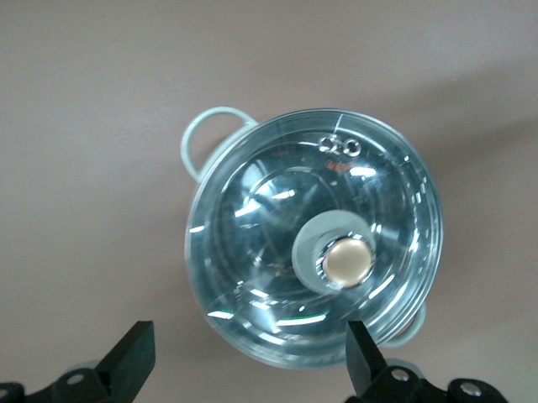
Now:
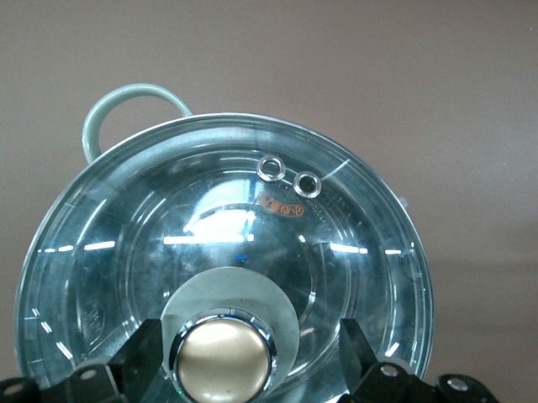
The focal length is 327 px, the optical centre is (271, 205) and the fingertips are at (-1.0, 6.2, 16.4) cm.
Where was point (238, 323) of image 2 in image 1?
[348, 239]
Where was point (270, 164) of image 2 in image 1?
[327, 141]
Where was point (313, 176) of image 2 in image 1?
[354, 141]
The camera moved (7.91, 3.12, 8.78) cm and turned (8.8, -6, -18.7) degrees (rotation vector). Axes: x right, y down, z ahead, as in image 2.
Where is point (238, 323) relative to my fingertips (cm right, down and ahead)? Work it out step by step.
Same point in image 1: (348, 239)
Lens distortion: small
With the camera's turn undone = (348, 239) rotated by (-8.8, 6, 18.7) degrees = (363, 322)
Disparity in x = 363 - 238 = 125 px
Pixels from centre = 363 - 271 = 92 px
Depth = (focal length * move right - pixels from centre * move ahead) / disparity = (327 * 7.91 - 92 * 8.78) / 125 = (2586.57 - 807.76) / 125 = 1778.81 / 125 = 14.2 cm
Right of the camera = (x - centre x) * depth / focal length = (238 - 271) * 14.2 / 327 = -1.4 cm
Down from the camera = (y - centre y) * depth / focal length = (323 - 205) * 14.2 / 327 = 5.1 cm
From the fingertips = (right, down, depth) - fingertips = (-1.4, 5.1, 14.2) - (-1.0, 6.2, 16.4) = (-0.4, -1.1, -2.2) cm
Between the fingers? maybe
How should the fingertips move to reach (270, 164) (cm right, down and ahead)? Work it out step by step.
Same point in image 1: (327, 141)
Lens distortion: small
With the camera's turn undone = (327, 141) rotated by (-8.8, 6, 18.7) degrees = (371, 217)
Disparity in x = 371 - 270 = 101 px
Pixels from centre = 371 - 271 = 100 px
Depth = (focal length * move right - pixels from centre * move ahead) / disparity = (327 * 7.91 - 100 * 8.78) / 101 = (2586.57 - 878) / 101 = 1708.57 / 101 = 16.9 cm
Right of the camera = (x - centre x) * depth / focal length = (270 - 271) * 16.9 / 327 = -0.1 cm
Down from the camera = (y - centre y) * depth / focal length = (164 - 205) * 16.9 / 327 = -2.1 cm
From the fingertips = (right, down, depth) - fingertips = (-0.1, -2.1, 16.9) - (-1.0, 6.2, 16.4) = (0.9, -8.3, 0.5) cm
Between the fingers? no
